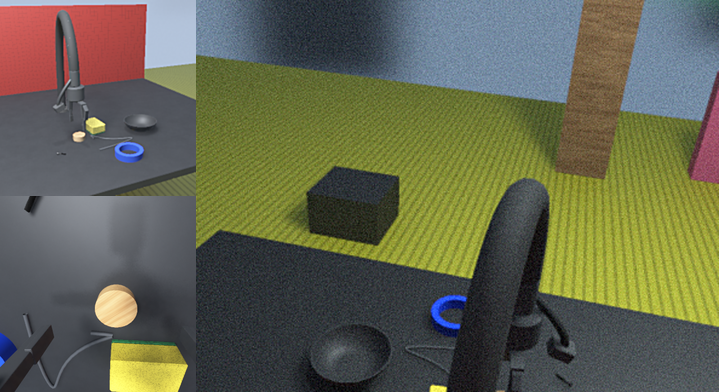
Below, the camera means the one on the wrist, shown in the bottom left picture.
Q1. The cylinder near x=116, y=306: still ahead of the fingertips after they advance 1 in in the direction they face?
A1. Yes.

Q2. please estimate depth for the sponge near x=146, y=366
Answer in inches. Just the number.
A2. 5.9

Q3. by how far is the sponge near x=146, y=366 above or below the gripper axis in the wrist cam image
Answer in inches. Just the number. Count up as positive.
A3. -2.8

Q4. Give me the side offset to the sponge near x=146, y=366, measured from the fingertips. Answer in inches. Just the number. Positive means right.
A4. +1.5

